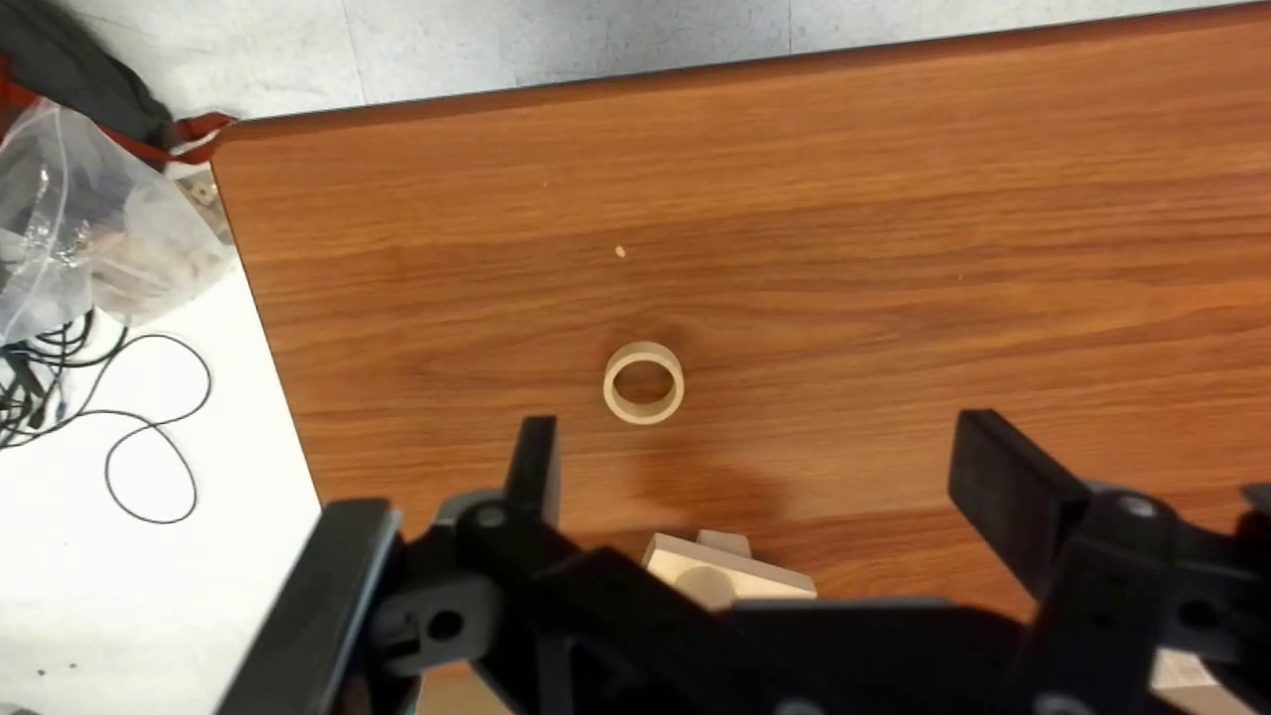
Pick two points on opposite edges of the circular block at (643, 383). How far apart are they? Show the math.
True size ≈ 4.4 cm
Opposite edges: (643, 341), (643, 425)
Size in pixels = 425 − 341 = 84 px
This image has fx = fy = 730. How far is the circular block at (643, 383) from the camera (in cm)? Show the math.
Depth = focal length × true size / size in pixels = 730 × 4.4 / 84 = 38.2 cm
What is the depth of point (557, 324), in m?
0.370
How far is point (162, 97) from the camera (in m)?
1.035
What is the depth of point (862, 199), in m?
0.343
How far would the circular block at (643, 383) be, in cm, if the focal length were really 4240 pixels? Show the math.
Depth = focal length × true size / size in pixels = 4240 × 4.4 / 84 = 222.1 cm
